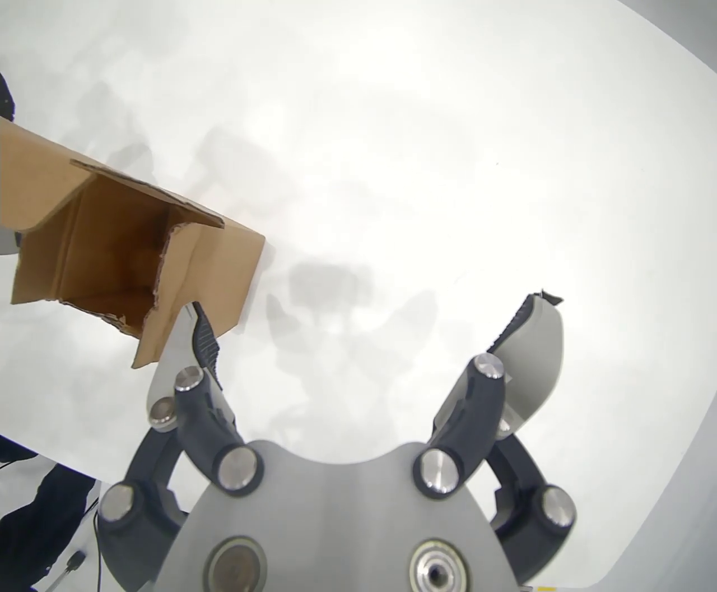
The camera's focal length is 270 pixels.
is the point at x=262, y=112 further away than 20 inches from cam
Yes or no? No.
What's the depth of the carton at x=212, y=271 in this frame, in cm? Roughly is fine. It's roughly 15 centimeters from the lens.
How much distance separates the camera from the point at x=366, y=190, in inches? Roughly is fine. The depth is 9 inches.
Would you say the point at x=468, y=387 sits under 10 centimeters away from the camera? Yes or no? Yes.
